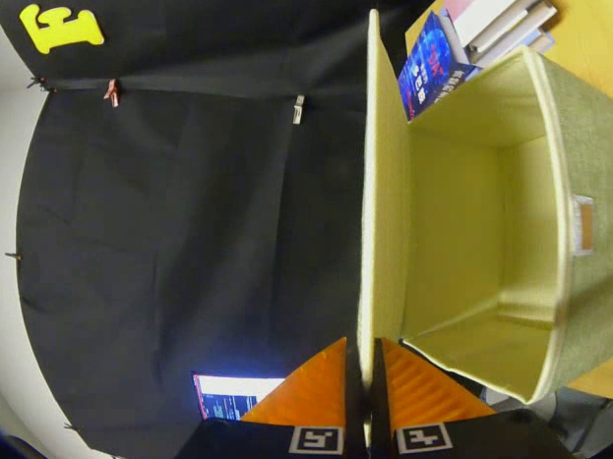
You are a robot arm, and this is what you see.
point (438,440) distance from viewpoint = 6cm
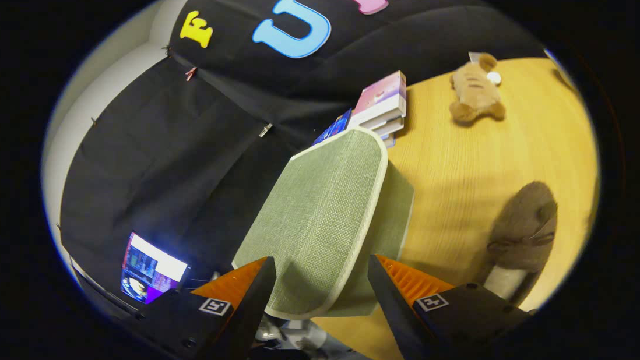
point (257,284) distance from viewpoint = 10cm
